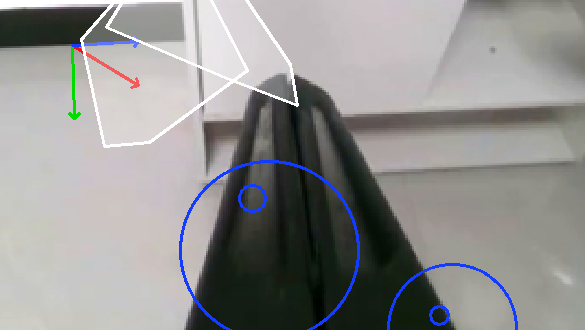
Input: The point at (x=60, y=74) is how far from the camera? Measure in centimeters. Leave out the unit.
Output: 67.9
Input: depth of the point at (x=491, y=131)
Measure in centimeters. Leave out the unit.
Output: 70.4
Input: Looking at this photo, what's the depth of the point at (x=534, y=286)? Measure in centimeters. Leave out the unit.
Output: 62.9
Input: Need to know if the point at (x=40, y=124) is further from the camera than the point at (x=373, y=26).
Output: Yes.
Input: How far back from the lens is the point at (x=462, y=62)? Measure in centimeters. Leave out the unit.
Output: 60.1
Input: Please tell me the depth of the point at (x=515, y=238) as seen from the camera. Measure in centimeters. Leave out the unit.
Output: 65.4
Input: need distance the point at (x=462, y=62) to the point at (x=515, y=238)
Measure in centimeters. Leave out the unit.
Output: 20.9
